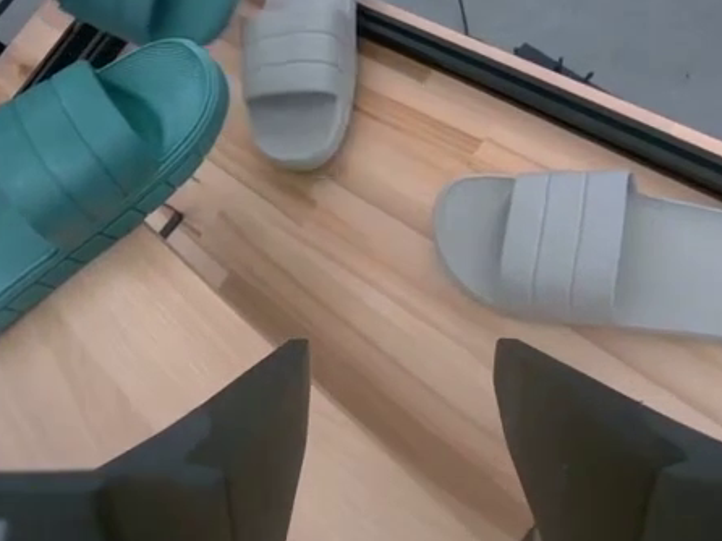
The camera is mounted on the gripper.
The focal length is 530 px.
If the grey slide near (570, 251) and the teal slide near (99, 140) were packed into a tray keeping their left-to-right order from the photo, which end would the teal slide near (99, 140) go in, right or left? Left
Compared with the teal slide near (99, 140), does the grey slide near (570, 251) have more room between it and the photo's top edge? Yes
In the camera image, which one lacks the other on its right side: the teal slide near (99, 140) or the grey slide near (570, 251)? The grey slide
